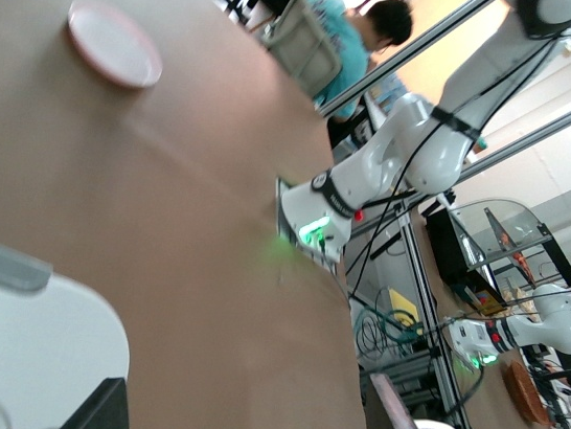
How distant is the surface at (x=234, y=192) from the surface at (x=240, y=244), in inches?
5.2
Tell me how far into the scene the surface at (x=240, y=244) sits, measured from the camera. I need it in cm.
80.4
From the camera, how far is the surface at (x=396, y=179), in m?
0.930
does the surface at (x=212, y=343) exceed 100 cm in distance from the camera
no
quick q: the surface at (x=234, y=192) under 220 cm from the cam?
yes
